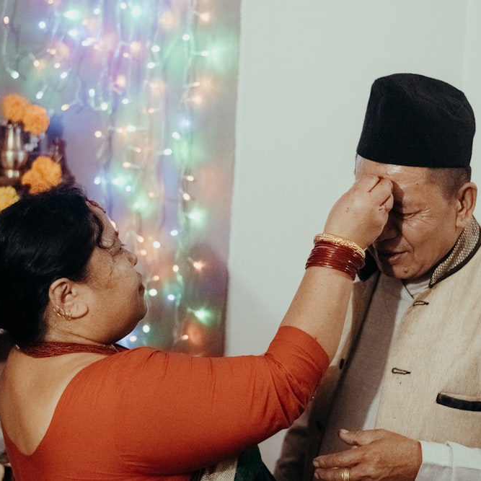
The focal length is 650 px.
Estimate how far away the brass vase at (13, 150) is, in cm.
299.6
